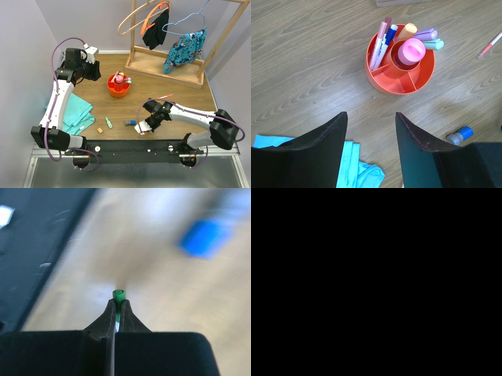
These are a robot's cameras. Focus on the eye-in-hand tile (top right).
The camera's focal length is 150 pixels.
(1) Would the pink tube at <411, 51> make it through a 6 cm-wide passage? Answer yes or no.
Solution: yes
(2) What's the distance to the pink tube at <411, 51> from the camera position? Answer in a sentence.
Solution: The distance from the camera to the pink tube at <411, 51> comes out to 26.0 cm.
